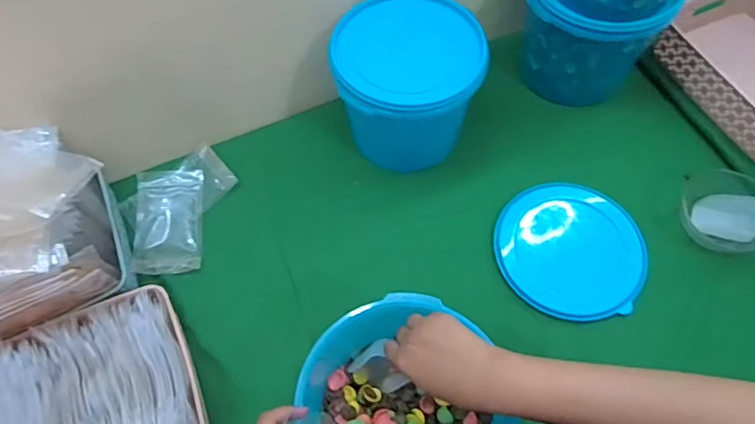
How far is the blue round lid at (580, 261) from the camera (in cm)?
74.4
